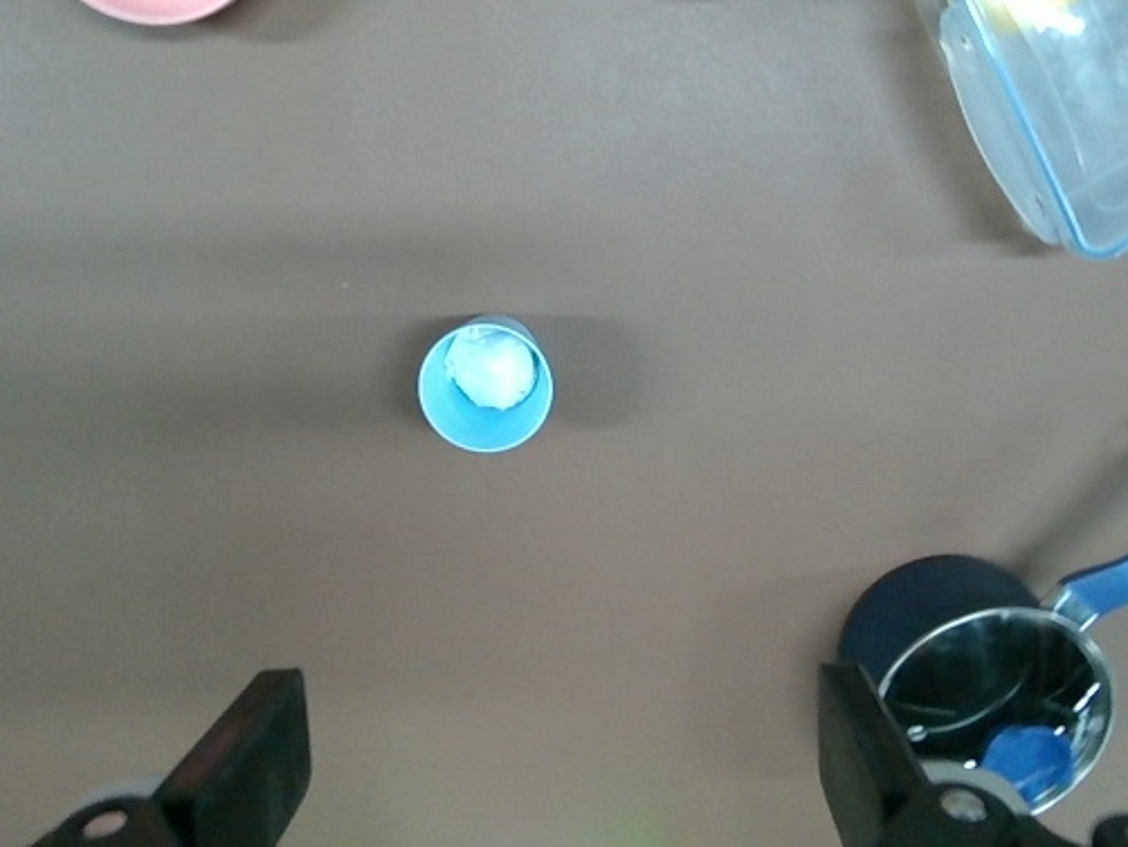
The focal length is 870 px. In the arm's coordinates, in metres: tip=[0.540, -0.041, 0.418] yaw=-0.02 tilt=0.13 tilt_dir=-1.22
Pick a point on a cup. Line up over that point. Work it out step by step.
Cup: at (486, 430)
Where the gripper would land: (568, 300)
Error right in the picture ≈ -0.053 m
Error up in the picture ≈ -0.071 m
Picture right, in the arm's axes = (cos(yaw), sin(yaw)) = (cos(-0.02), sin(-0.02)) = (1.000, -0.020)
Picture up, in the arm's axes = (-sin(yaw), cos(yaw)) = (0.020, 1.000)
Move = error right * picture right + error up * picture up = -0.053 * (1.000, -0.020) + (-0.071) * (0.020, 1.000) = (-0.054, -0.070) m
Goal = tip + move = (0.540, -0.041) + (-0.054, -0.070) = (0.486, -0.111) m
Length of the move = sqrt((-0.054)^2 + (-0.070)^2) = 0.088 m
Lined up to begin with (within 0.02 m)? 0.088 >= 0.02, so no
